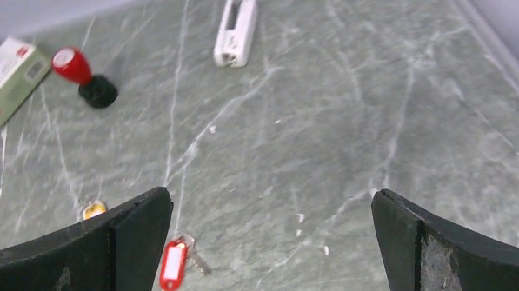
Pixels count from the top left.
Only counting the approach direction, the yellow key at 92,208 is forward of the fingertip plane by 4 inches.
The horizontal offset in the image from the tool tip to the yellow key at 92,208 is 8 inches to the left.
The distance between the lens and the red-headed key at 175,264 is 13 inches.
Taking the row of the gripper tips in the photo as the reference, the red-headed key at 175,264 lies below it.
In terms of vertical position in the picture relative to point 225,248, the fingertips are further up.
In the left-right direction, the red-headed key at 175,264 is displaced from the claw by 4 inches to the left.
